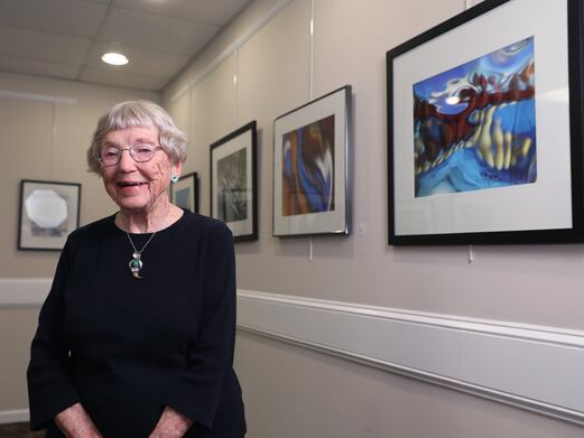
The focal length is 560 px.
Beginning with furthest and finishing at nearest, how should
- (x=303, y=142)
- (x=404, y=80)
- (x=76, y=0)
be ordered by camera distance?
1. (x=76, y=0)
2. (x=303, y=142)
3. (x=404, y=80)

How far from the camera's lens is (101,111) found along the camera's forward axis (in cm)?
541

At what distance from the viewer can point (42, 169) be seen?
16.9ft

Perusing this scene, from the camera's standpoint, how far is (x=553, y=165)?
1584 millimetres

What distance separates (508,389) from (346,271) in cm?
98

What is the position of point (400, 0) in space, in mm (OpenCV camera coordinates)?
(439, -883, 2249)

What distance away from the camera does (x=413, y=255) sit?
213 centimetres

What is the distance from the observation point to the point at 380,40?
2.36 m

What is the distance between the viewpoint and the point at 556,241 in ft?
5.10

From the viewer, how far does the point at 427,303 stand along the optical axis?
2041mm

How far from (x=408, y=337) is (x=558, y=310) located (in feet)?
2.04

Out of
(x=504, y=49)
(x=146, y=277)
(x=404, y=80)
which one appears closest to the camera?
(x=146, y=277)

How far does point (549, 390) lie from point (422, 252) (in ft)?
2.22

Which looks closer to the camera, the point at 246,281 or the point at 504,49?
the point at 504,49

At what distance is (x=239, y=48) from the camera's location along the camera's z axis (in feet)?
12.5

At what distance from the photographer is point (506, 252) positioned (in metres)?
1.74

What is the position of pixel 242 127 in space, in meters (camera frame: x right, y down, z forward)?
(-0.32, -0.60, 3.66)

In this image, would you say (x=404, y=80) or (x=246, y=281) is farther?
(x=246, y=281)

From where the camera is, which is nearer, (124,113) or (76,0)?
(124,113)

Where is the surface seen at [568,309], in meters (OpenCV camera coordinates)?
(0.77, 0.25, 1.55)

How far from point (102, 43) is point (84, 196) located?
5.33ft

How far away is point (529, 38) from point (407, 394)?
4.31 ft

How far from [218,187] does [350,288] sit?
1842 mm
